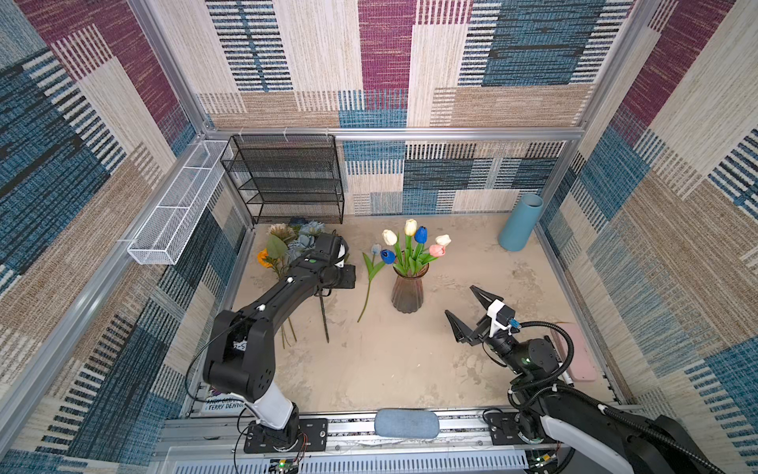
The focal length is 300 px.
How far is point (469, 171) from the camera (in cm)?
113.7
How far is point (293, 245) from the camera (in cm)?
98.0
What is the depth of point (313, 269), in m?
0.641
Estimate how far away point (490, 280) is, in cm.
105.2
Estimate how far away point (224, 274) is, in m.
1.072
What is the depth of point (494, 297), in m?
0.718
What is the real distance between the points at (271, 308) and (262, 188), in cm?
74.3
